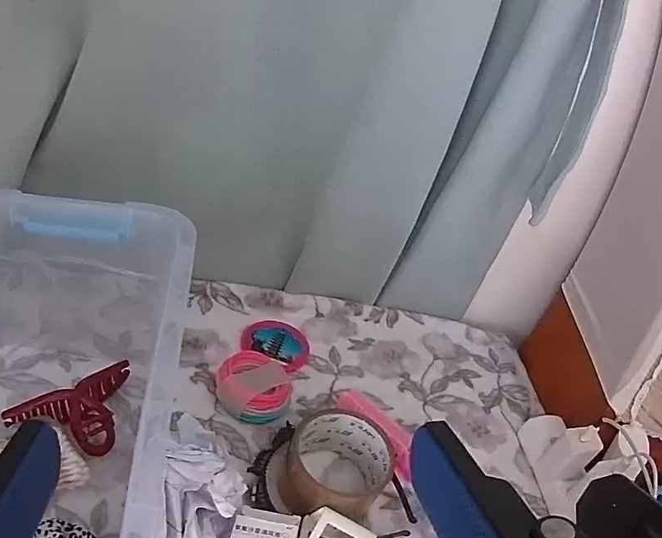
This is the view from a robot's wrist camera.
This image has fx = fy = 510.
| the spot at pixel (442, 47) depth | 39.3 centimeters |
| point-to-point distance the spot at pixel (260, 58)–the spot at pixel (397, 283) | 29.9 centimeters |
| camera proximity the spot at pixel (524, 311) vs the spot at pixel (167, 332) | the spot at pixel (167, 332) |
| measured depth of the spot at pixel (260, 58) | 39.2 centimeters |
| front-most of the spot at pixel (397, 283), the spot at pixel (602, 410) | the spot at pixel (602, 410) |
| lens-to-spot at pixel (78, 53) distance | 37.2 centimeters |
